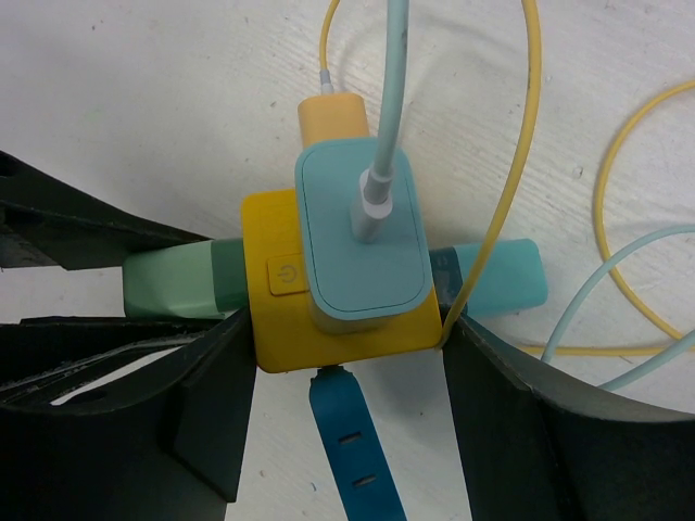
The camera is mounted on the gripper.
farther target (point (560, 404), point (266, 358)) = Point (266, 358)
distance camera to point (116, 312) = 25.5 cm
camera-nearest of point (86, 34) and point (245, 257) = Point (245, 257)
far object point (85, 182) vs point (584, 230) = Point (85, 182)
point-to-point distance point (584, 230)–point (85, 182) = 26.9 cm
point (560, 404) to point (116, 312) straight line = 25.8 cm
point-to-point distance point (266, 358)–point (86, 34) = 22.8 cm
